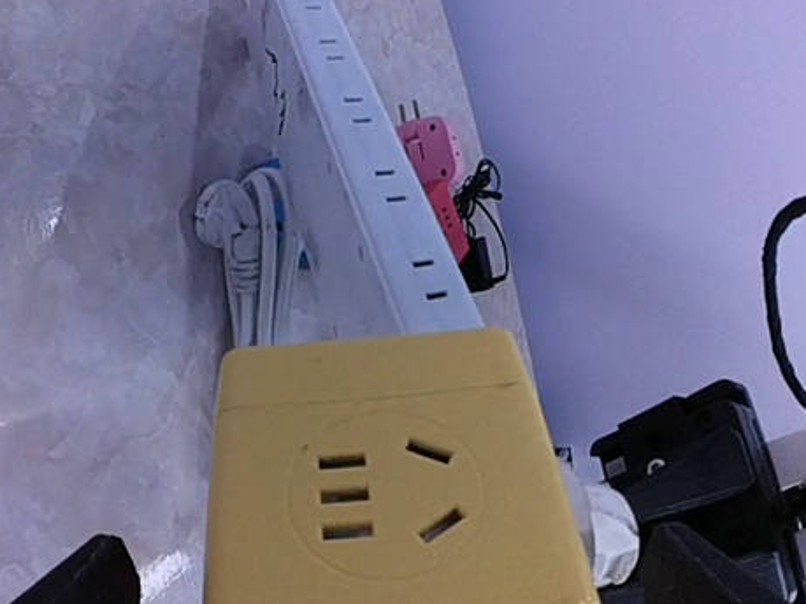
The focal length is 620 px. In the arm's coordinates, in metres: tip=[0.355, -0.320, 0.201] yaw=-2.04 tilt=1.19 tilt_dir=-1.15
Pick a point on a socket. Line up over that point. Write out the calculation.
Socket: pixel (395, 508)
Spot straight below the gripper: (387, 569)
Error right in the picture ≈ -0.011 m
Error up in the picture ≈ 0.011 m
Picture right, in the arm's axes = (cos(yaw), sin(yaw)) = (cos(-2.04), sin(-2.04)) = (-0.452, -0.892)
Picture up, in the arm's axes = (-sin(yaw), cos(yaw)) = (0.892, -0.452)
Move = error right × picture right + error up × picture up = -0.011 × (-0.452, -0.892) + 0.011 × (0.892, -0.452) = (0.015, 0.005) m
New position = tip + move = (0.355, -0.320) + (0.015, 0.005) = (0.370, -0.315) m
Distance to move = √(0.015² + 0.005²) = 0.016 m
Lined up already (within 0.02 m)? 0.016 < 0.02, so yes
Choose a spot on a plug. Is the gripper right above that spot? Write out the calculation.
Plug: pixel (606, 529)
Spot straight below the gripper: (387, 569)
Error right in the picture ≈ 0.030 m
Error up in the picture ≈ 0.003 m
Picture right, in the arm's axes = (cos(yaw), sin(yaw)) = (cos(-2.04), sin(-2.04)) = (-0.452, -0.892)
Picture up, in the arm's axes = (-sin(yaw), cos(yaw)) = (0.892, -0.452)
Move = error right × picture right + error up × picture up = 0.030 × (-0.452, -0.892) + 0.003 × (0.892, -0.452) = (-0.011, -0.028) m
New position = tip + move = (0.355, -0.320) + (-0.011, -0.028) = (0.344, -0.348) m
Distance to move = √((-0.011)² + (-0.028)²) = 0.030 m
Lined up (within 0.02 m)? 0.030 ≥ 0.02, so no
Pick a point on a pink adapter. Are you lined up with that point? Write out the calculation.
Pink adapter: pixel (434, 165)
Spot straight below the gripper: (387, 569)
Error right in the picture ≈ 0.285 m
Error up in the picture ≈ 0.247 m
Picture right, in the arm's axes = (cos(yaw), sin(yaw)) = (cos(-2.04), sin(-2.04)) = (-0.452, -0.892)
Picture up, in the arm's axes = (-sin(yaw), cos(yaw)) = (0.892, -0.452)
Move = error right × picture right + error up × picture up = 0.285 × (-0.452, -0.892) + 0.247 × (0.892, -0.452) = (0.092, -0.366) m
New position = tip + move = (0.355, -0.320) + (0.092, -0.366) = (0.447, -0.686) m
Distance to move = √(0.092² + (-0.366)²) = 0.377 m
Lined up (within 0.02 m)? 0.377 ≥ 0.02, so no
